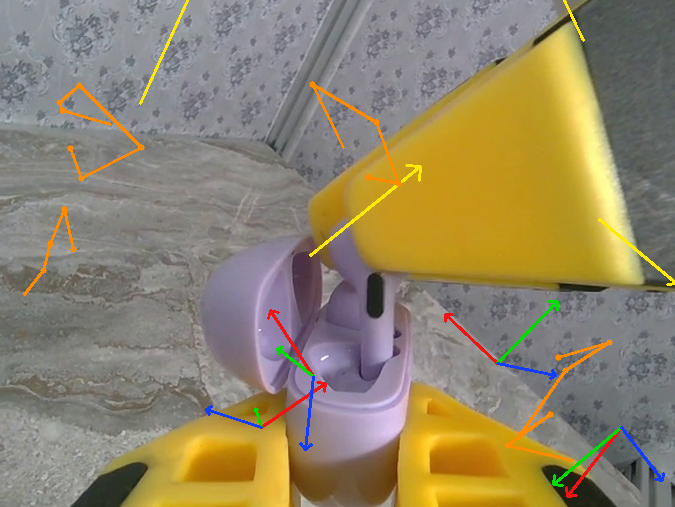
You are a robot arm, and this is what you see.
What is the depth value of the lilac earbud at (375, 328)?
The distance from the camera to the lilac earbud at (375, 328) is 3.1in.
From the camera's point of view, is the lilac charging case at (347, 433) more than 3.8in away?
no
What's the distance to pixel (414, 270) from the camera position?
From the look of it, pixel (414, 270) is 2.7in from the camera.
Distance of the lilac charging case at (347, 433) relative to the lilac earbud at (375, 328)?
Going straight from the lilac earbud at (375, 328) to the lilac charging case at (347, 433) covers 0.7in.
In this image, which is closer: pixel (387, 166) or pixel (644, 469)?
Of the two, pixel (387, 166) and pixel (644, 469), the one nearest the camera is pixel (387, 166).
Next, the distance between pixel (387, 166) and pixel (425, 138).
Taking depth into account, pixel (387, 166) and pixel (425, 138) are 0.3in apart.
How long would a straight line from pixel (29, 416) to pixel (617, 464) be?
The real-world distance between pixel (29, 416) and pixel (617, 464) is approximately 26.9in.
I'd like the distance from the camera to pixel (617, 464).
The camera is separated from pixel (617, 464) by 24.2in.
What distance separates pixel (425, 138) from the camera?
From the lens, pixel (425, 138) is about 2.5in away.
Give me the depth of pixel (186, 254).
Seen from the camera, pixel (186, 254) lies at a depth of 17.7in.
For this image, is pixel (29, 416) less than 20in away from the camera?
yes
